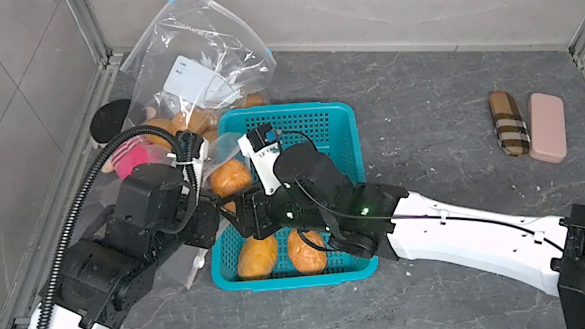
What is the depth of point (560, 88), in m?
1.164
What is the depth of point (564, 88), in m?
1.163
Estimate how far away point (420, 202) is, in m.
0.569
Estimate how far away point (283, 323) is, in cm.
83.4
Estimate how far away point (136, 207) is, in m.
0.518
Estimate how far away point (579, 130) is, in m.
1.091
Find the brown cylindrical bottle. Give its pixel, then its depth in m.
(512, 130), 1.048 m
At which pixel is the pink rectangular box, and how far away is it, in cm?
(548, 143), 103.1 cm
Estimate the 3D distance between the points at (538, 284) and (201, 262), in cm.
44.9
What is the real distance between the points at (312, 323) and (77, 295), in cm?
46.7
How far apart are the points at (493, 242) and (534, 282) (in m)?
0.052
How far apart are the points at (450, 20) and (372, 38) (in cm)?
19.1
